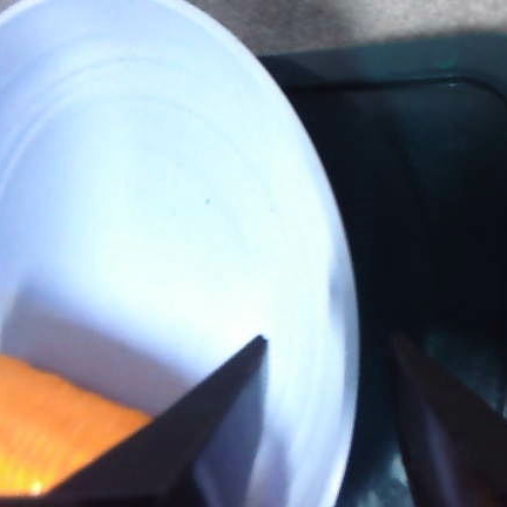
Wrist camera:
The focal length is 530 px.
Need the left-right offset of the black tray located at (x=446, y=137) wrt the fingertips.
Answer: 1.1 inches right
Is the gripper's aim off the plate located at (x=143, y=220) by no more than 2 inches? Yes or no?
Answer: No
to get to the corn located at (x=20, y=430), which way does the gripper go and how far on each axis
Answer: 3.6 inches left; 1.7 inches down; 0.9 inches forward
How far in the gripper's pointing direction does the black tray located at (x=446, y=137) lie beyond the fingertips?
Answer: 1.1 inches
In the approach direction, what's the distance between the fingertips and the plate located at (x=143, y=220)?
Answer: 2.5 inches
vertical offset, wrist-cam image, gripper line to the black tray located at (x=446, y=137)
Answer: 1.7 inches up
